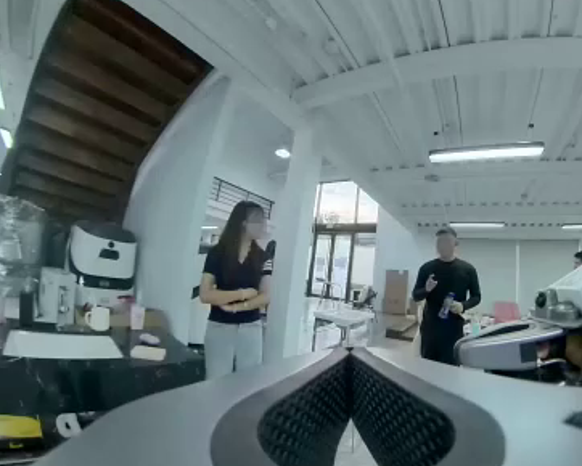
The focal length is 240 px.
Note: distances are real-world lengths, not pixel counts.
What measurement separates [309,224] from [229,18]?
1834 mm

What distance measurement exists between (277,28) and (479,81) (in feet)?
5.573

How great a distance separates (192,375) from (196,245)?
38.38 inches

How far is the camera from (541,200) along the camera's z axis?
3.040 metres

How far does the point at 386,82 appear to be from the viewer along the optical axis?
159.4 cm

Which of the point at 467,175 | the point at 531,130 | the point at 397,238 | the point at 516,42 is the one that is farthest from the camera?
the point at 397,238

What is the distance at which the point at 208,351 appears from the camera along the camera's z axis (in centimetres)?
141.5

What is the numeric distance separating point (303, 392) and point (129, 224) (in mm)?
3199

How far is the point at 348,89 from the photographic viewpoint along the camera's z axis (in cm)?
179.2

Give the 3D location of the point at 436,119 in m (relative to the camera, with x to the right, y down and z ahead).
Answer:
(1.472, -1.205, 2.089)

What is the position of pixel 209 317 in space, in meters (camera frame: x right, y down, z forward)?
(-0.513, 0.518, 1.480)

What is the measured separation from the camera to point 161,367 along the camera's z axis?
81.7 centimetres

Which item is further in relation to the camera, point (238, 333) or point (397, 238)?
point (397, 238)

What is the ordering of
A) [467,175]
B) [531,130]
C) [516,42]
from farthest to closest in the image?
[467,175], [531,130], [516,42]

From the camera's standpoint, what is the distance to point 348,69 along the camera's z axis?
1.806m

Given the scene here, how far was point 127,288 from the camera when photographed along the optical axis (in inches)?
76.62

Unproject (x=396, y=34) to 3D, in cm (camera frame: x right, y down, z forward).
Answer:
(68.7, -144.2, 133.3)

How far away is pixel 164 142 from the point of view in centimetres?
249.8

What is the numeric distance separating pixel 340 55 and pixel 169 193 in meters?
1.813

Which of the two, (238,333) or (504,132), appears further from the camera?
(504,132)

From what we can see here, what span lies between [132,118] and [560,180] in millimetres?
5590

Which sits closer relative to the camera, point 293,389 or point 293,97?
point 293,389

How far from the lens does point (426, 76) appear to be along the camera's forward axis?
140.7cm
